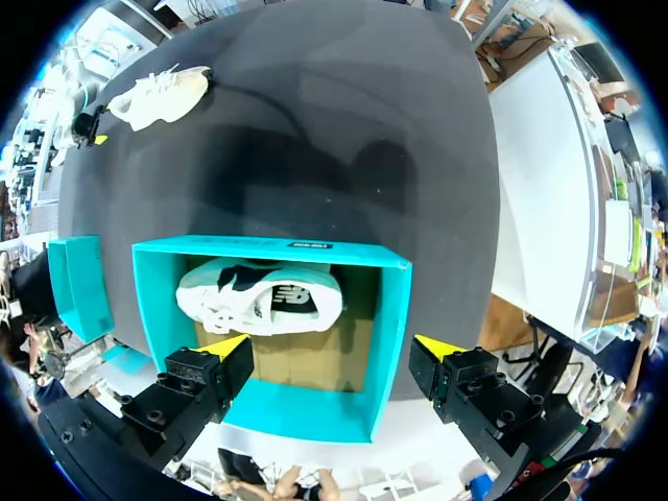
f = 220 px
pixel (x=174, y=142) or pixel (x=214, y=254) nearer camera - pixel (x=214, y=254)
pixel (x=262, y=180)/pixel (x=180, y=368) closer to camera - pixel (x=180, y=368)
pixel (x=268, y=143) distance from viewpoint - 331 mm
estimated 3D distance, pixel (x=262, y=180) to pixel (x=214, y=254) - 177 mm
pixel (x=281, y=216) depth from viewpoint - 348 mm
pixel (x=356, y=216) range from camera - 345 mm
